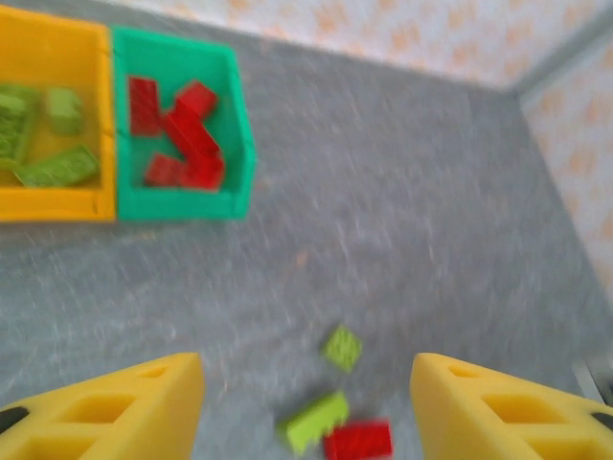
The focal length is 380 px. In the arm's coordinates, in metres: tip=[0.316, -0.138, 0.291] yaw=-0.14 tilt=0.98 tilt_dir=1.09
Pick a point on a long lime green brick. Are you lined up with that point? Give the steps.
Long lime green brick: pixel (316, 422)
Where the gripper would land if lowered straight down: (166, 398)
Offset right in the picture: about 0.128 m
Offset up in the picture: about -0.018 m
Picture right, in the arm's axes = (cos(yaw), sin(yaw)) = (cos(-0.14), sin(-0.14)) = (0.990, -0.140)
Picture up, in the arm's axes = (-sin(yaw), cos(yaw)) = (0.140, 0.990)
Move = offset right * picture right + offset up * picture up = 0.128 * (0.990, -0.140) + (-0.018) * (0.140, 0.990) = (0.124, -0.036) m
Goal = tip + move = (0.316, -0.138) + (0.124, -0.036) = (0.440, -0.174) m
Distance to move = sqrt(0.124^2 + (-0.036)^2) = 0.129 m
Lined up (within 0.02 m)? 0.129 >= 0.02, so no
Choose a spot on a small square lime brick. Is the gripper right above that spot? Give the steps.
Small square lime brick: pixel (343, 347)
Where the gripper would land if lowered straight down: (166, 398)
Offset right in the picture: about 0.166 m
Offset up in the picture: about 0.050 m
Picture right, in the arm's axes = (cos(yaw), sin(yaw)) = (cos(-0.14), sin(-0.14)) = (0.990, -0.140)
Picture up, in the arm's axes = (-sin(yaw), cos(yaw)) = (0.140, 0.990)
Move = offset right * picture right + offset up * picture up = 0.166 * (0.990, -0.140) + 0.050 * (0.140, 0.990) = (0.171, 0.026) m
Goal = tip + move = (0.316, -0.138) + (0.171, 0.026) = (0.487, -0.112) m
Distance to move = sqrt(0.171^2 + 0.026^2) = 0.173 m
Lined up (within 0.02 m)? 0.173 >= 0.02, so no
